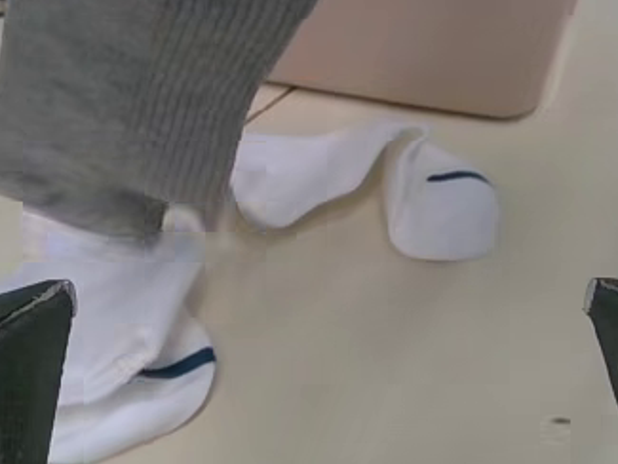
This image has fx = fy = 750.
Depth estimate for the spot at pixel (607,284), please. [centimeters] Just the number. 10.3
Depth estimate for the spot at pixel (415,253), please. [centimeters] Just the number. 33.9
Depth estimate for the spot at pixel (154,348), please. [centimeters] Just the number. 27.8
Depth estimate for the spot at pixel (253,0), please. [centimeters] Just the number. 18.4
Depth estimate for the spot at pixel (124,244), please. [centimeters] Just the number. 30.6
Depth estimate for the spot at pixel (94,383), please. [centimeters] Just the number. 26.4
